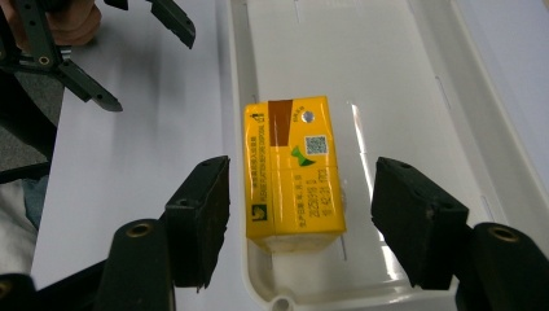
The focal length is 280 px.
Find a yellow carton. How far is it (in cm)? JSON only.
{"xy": [294, 210], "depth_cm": 11.4}
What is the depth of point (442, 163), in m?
0.231
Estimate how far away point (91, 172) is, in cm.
24.0
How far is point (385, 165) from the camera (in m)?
0.093
